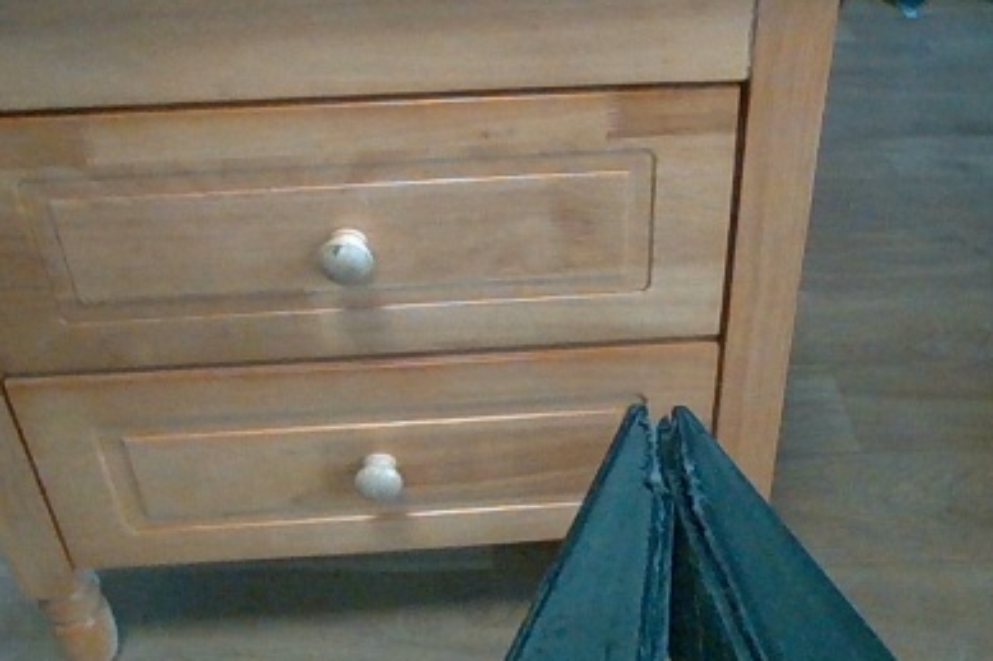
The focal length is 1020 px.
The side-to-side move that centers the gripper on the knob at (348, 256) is 4.0 inches left.
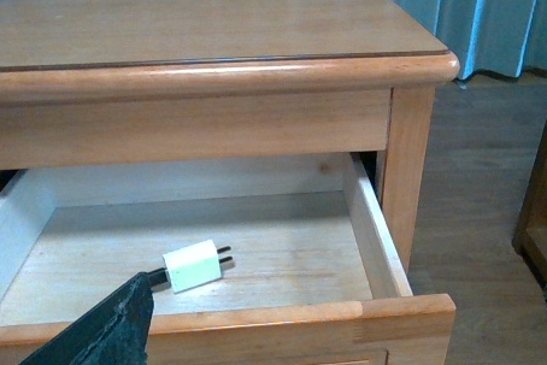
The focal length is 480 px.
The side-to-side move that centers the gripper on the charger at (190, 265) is 4.3 inches left.
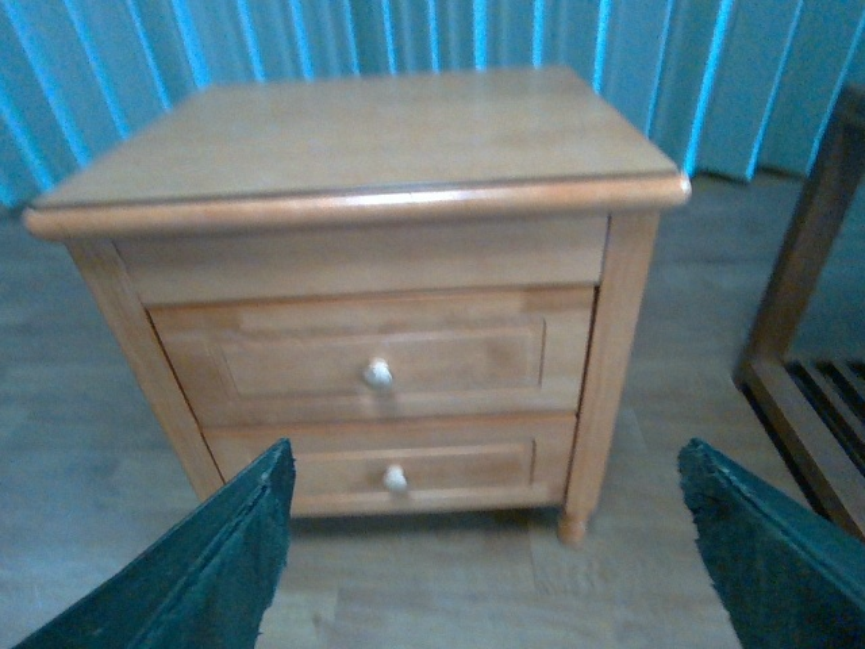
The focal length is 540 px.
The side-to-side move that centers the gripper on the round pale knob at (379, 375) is 2.2 inches left.
